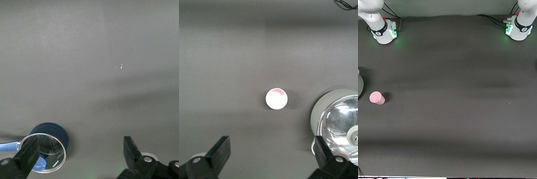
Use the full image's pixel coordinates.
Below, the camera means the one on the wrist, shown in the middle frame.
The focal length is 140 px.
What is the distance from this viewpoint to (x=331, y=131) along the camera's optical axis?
0.55 meters

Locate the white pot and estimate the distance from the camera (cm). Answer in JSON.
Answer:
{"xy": [323, 108], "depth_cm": 47.1}

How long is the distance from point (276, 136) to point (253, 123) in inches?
4.46

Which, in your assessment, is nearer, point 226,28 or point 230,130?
point 226,28

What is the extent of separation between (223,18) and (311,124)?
53.7cm

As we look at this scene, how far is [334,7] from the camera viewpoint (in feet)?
1.73

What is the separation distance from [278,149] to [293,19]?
54.0 centimetres

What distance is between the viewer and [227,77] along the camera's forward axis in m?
0.60

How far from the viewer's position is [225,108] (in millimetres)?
623

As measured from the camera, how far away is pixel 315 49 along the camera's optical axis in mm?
553

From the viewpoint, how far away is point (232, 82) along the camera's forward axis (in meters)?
0.60

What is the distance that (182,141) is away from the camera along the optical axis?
66.3 cm

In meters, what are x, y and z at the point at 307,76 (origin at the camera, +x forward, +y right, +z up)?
(0.570, 0.157, 0.053)

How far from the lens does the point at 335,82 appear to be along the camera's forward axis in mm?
561

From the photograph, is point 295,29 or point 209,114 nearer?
point 295,29

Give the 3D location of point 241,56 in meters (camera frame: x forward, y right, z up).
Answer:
(0.588, -0.109, 0.134)

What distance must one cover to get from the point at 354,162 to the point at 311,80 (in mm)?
321

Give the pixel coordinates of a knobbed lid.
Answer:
[354, 126]

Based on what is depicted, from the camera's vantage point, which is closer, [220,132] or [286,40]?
[286,40]
